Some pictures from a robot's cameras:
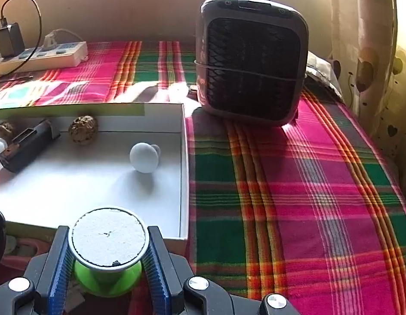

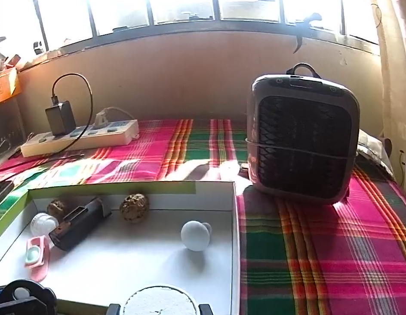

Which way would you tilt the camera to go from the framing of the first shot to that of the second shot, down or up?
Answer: Up
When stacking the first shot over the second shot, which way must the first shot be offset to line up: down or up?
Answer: Down
